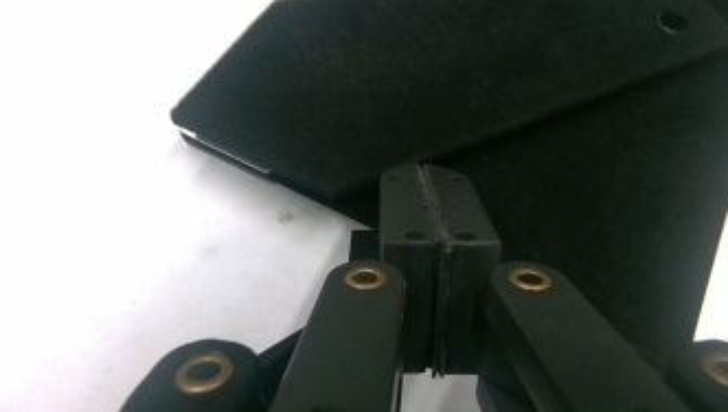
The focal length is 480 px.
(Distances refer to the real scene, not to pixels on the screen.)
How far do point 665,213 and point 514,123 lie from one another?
3.9 centimetres

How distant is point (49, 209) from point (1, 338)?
33 millimetres

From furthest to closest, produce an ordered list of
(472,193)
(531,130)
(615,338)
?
(531,130)
(472,193)
(615,338)

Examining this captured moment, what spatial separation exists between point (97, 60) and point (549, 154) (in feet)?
0.444

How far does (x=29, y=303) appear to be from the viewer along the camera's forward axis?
11.4cm

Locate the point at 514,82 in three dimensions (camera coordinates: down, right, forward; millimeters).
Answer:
(-30, 37, 116)

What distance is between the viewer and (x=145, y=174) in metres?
0.130

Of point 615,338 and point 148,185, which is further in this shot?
point 148,185

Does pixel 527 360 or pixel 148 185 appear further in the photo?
pixel 148 185

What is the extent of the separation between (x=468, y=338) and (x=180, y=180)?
87mm

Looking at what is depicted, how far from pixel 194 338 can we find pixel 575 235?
0.087 m

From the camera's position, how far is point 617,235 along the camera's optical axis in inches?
3.90

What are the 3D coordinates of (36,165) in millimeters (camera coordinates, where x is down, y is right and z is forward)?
(-11, -88, 133)

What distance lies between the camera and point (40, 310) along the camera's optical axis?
0.372 ft

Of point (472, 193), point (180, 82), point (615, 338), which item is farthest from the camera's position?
point (180, 82)

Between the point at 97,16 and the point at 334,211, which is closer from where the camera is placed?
the point at 334,211

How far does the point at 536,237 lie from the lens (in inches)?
3.96

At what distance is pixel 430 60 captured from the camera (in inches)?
4.80

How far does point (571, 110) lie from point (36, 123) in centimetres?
14.5

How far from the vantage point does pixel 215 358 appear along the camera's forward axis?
0.062 meters

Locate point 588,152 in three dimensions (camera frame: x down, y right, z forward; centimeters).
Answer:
(-1.3, 5.3, 10.9)

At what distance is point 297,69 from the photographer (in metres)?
0.122

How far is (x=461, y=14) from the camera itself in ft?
0.424
